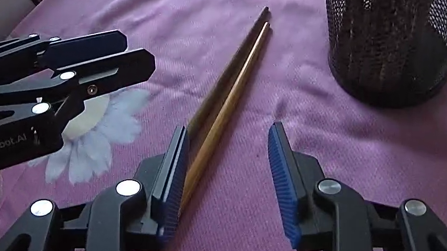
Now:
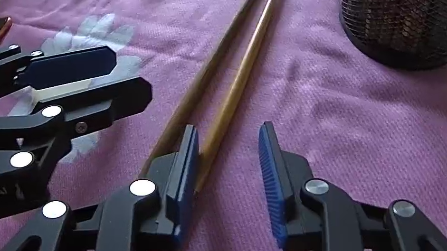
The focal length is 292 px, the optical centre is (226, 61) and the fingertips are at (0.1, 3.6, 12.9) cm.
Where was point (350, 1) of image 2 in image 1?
[336, 44]
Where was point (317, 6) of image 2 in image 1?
[307, 46]
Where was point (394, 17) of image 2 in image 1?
[373, 61]
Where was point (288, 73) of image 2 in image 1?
[276, 110]
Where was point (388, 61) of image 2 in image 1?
[368, 100]
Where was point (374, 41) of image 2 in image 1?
[355, 83]
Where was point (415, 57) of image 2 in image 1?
[393, 96]
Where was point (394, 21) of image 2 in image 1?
[373, 64]
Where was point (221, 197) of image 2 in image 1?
[208, 215]
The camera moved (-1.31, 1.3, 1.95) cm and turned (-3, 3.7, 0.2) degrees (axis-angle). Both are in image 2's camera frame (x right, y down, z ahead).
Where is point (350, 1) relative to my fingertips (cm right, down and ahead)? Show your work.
Match in image 1: (336, 44)
Lens distortion: too large to triangulate
Estimated depth: about 13.4 cm
Right of the camera: about 6.2 cm
Down from the camera: about -3.0 cm
Offset = (right, down, depth) - fingertips = (6.2, -3.0, 13.4) - (0.1, 3.6, 12.9) = (6.1, -6.6, 0.5) cm
If I closed now, would that point be between the fingertips? no
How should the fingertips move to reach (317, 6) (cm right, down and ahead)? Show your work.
Match in image 1: (307, 46)
Lens distortion: small
Without the rotation = (307, 46) rotated by (3, -3.7, -0.2) degrees = (287, 31)
Disparity in x = 287 - 317 = -30 px
Pixels from centre = 287 - 226 = 61 px
Depth = (focal length * move right - pixels from centre * move ahead) / disparity = (292 * (-1.31) - 61 * 1.95) / (-30) = (-382.52 - 118.95) / (-30) = -501.47 / (-30) = 16.7 cm
Right of the camera: about 5.4 cm
Down from the camera: about -3.3 cm
Offset = (right, down, depth) - fingertips = (5.4, -3.3, 16.7) - (0.1, 3.6, 12.9) = (5.3, -6.9, 3.8) cm
If I closed now, would that point be between the fingertips? no
